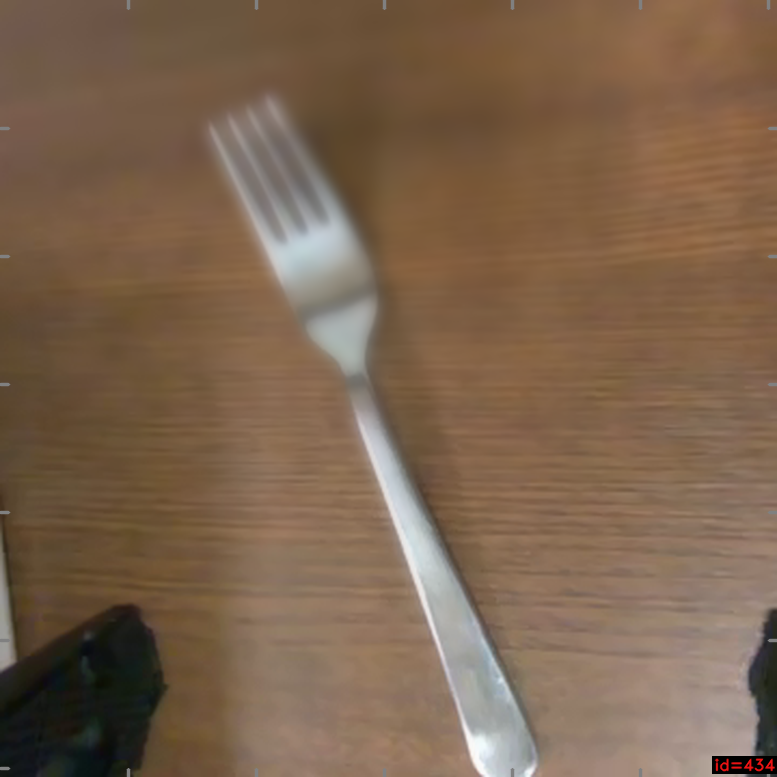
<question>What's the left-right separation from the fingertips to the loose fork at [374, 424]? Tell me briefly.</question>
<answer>0.022 meters left.</answer>
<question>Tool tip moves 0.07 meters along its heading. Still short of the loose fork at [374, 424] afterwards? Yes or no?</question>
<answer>yes</answer>
